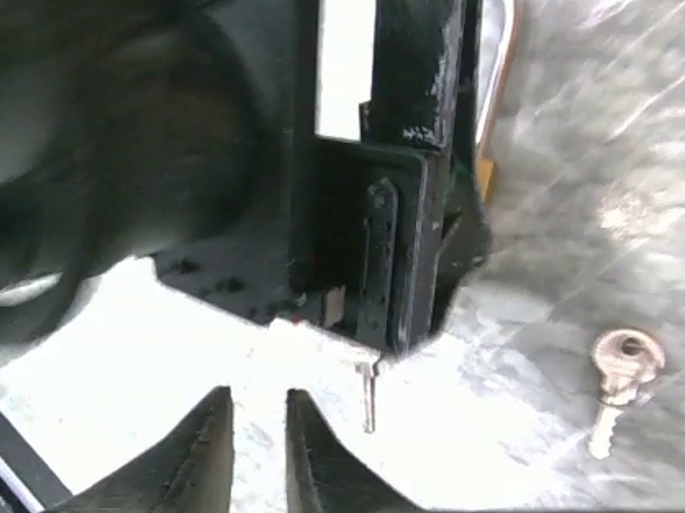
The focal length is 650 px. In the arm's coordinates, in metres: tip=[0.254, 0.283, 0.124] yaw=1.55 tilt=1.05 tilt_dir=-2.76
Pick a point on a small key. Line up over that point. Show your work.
Small key: pixel (626, 354)
Going straight down, the gripper lands at: (441, 384)
Error right in the picture ≈ 0.063 m
Error up in the picture ≈ 0.011 m
Picture right, in the arm's axes = (cos(yaw), sin(yaw)) = (cos(1.55), sin(1.55)) = (0.021, 1.000)
Picture up, in the arm's axes = (-sin(yaw), cos(yaw)) = (-1.000, 0.021)
Move = error right · picture right + error up · picture up = 0.063 · (0.021, 1.000) + 0.011 · (-1.000, 0.021) = (-0.010, 0.063) m
Target = tip + move = (0.254, 0.283) + (-0.010, 0.063) = (0.244, 0.346) m
Length of the move = √((-0.010)² + 0.063²) = 0.064 m
Lined up before moving (within 0.02 m)? 0.064 ≥ 0.02, so no
